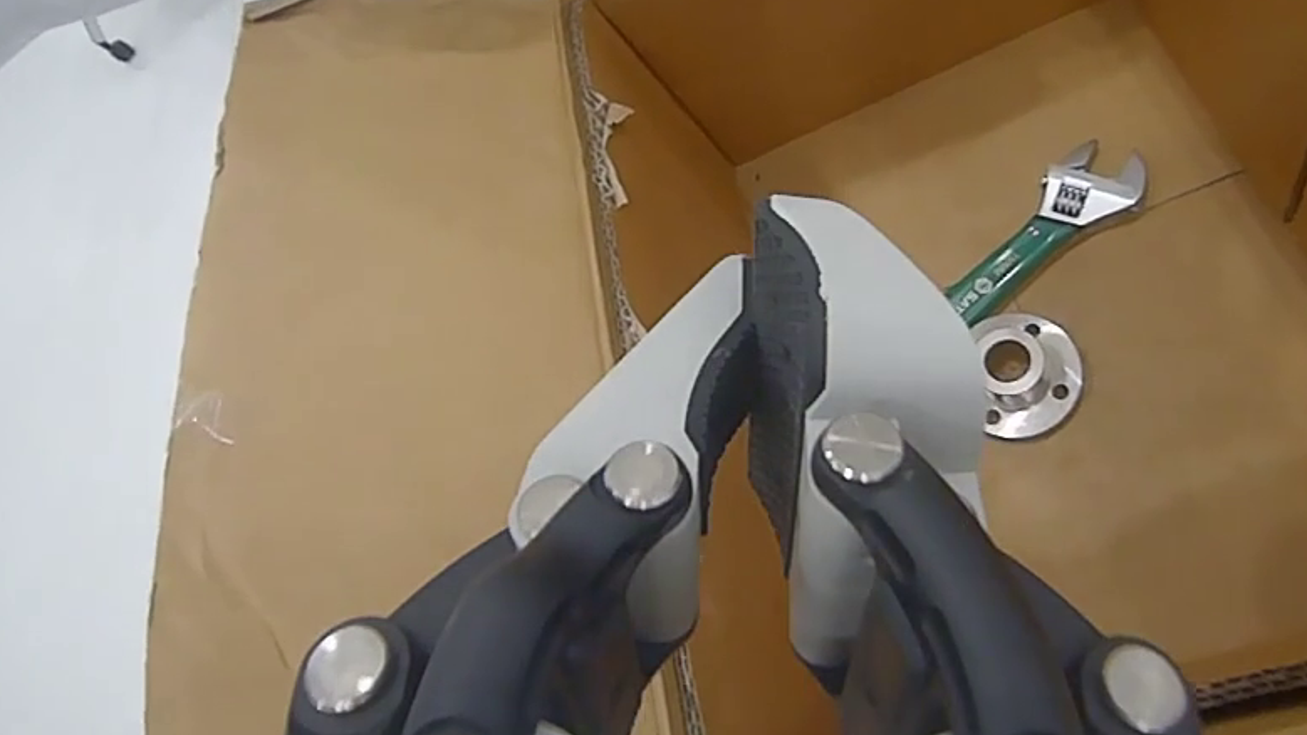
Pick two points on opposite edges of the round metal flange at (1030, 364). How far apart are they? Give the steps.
True size ~ 5.1 cm
Edge pixels: (1026, 316), (1038, 436)
Size in the image = sqrt((1038 - 1026)**2 + (436 - 316)**2) = 121 px
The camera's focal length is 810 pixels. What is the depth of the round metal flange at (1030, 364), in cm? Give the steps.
Distance from the camera = focal length * true size / size in the image = 810 * 5.1 / 121 = 34.1 cm
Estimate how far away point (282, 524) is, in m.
0.20
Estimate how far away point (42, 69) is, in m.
2.38
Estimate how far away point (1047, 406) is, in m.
0.33
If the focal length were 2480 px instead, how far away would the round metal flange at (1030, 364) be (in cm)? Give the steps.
Distance from the camera = focal length * true size / size in the image = 2480 * 5.1 / 121 = 104.5 cm
